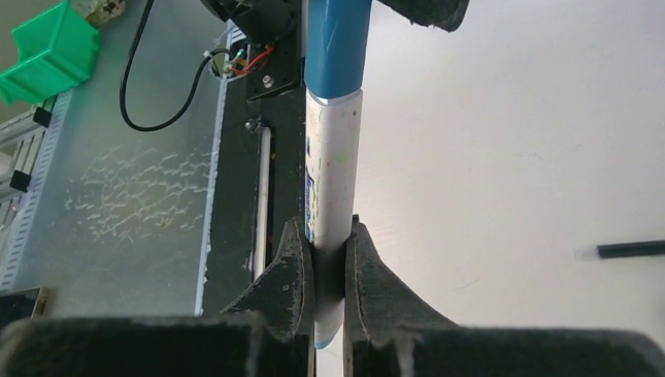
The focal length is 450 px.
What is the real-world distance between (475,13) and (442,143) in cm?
14.4

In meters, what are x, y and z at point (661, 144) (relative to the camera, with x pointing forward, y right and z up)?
(0.307, 0.232, 0.031)

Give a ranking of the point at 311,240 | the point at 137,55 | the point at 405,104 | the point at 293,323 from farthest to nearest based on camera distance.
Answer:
the point at 137,55 > the point at 405,104 > the point at 311,240 > the point at 293,323

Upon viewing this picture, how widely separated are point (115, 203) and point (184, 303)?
0.200 metres

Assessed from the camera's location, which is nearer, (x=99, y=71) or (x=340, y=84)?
(x=340, y=84)

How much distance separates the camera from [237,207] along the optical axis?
467mm

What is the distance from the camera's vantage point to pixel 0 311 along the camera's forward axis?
1.879 ft

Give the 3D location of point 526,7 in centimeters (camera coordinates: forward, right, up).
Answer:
(40.4, 17.9, 16.7)

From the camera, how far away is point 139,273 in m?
0.496

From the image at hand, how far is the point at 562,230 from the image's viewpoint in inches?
12.42

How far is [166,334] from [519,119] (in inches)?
14.79

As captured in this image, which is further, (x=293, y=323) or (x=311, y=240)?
(x=311, y=240)

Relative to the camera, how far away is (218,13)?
48.3cm

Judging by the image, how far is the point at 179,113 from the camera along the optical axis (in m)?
0.579

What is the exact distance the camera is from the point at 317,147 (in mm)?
101

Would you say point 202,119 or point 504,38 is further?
point 202,119

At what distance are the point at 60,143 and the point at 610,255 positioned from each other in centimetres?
75.2

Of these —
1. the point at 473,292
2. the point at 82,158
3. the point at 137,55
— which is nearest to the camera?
the point at 473,292

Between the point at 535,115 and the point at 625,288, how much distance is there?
0.147 metres

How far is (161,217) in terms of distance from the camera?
0.518 m

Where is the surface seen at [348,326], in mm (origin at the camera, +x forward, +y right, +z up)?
(71, 3, -22)

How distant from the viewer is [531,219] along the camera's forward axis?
328 mm

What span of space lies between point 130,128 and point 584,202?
1.867 ft
